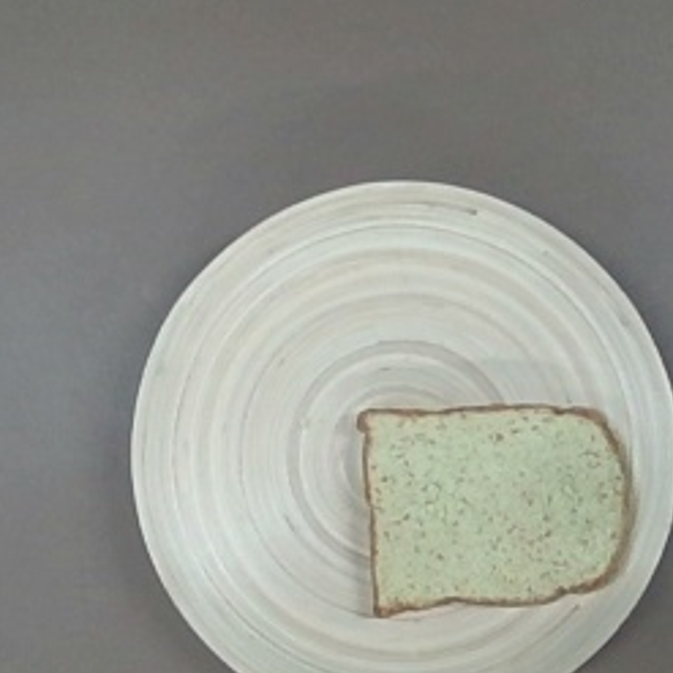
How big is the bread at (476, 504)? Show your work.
Physical span ≈ 14.0 cm
Edges: (371, 514), (626, 491)
Apparent span = √((626 − 371)² + (514 − 491)²) = 256 px
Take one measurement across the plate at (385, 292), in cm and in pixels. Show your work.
Physical span ≈ 30.7 cm
Edges: (161, 577), (646, 334)
Apparent span = √((646 − 161)² + (577 − 334)²) = 542 px
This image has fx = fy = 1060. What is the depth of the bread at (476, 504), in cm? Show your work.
Distance from the camera = focal length × physical span / apparent span = 1060 × 14.0 / 256 = 58.0 cm
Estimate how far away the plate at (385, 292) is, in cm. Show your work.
Distance from the camera = focal length × physical span / apparent span = 1060 × 30.7 / 542 = 60.0 cm
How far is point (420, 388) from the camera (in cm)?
61.0
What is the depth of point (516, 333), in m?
0.600
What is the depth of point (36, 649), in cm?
62.2
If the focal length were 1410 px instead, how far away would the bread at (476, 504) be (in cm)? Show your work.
Distance from the camera = focal length × physical span / apparent span = 1410 × 14.0 / 256 = 77.1 cm
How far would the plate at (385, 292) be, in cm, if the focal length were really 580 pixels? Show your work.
Distance from the camera = focal length × physical span / apparent span = 580 × 30.7 / 542 = 32.9 cm
